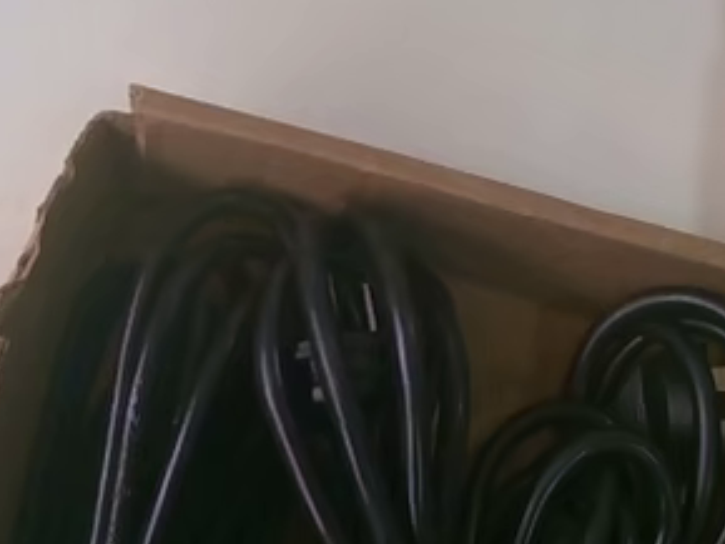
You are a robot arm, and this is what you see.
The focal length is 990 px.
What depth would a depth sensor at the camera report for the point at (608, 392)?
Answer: 10.1 in
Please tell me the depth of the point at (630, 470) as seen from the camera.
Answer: 8.9 in
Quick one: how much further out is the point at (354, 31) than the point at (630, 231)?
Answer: 2.6 in
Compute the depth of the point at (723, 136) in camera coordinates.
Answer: 12.3 in
